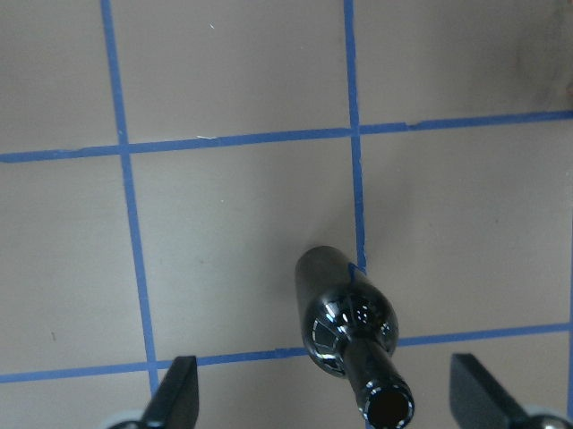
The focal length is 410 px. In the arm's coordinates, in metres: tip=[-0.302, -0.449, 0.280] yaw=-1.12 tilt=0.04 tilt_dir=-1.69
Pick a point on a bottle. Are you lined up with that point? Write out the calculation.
Bottle: pixel (349, 323)
Spot straight below the gripper: (290, 234)
Offset right in the picture ≈ 0.033 m
Offset up in the picture ≈ -0.033 m
Picture right, in the arm's axes = (cos(yaw), sin(yaw)) = (cos(-1.12), sin(-1.12)) = (0.436, -0.900)
Picture up, in the arm's axes = (-sin(yaw), cos(yaw)) = (0.900, 0.436)
Move = offset right × picture right + offset up × picture up = 0.033 × (0.436, -0.900) + (-0.033) × (0.900, 0.436) = (-0.015, -0.044) m
Target = tip + move = (-0.302, -0.449) + (-0.015, -0.044) = (-0.317, -0.493) m
Length of the move = √((-0.015)² + (-0.044)²) = 0.046 m
Lined up (within 0.02 m)? 0.046 ≥ 0.02, so no
